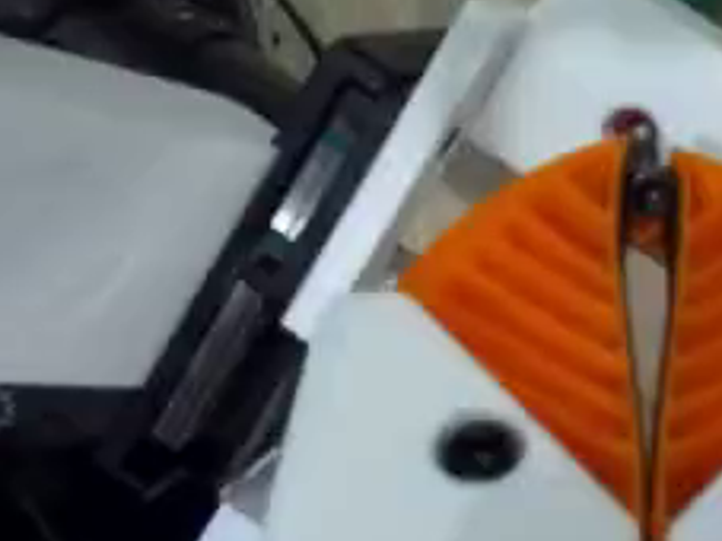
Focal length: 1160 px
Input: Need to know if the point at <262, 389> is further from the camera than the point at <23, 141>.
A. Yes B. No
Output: A.
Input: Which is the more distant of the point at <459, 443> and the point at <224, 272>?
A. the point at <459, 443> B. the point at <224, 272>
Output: B.
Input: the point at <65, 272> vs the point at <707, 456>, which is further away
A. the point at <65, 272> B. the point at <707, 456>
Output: A.
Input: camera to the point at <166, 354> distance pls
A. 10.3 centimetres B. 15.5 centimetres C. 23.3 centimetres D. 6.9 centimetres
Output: C.
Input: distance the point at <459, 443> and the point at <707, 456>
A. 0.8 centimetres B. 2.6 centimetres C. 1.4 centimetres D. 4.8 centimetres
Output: B.
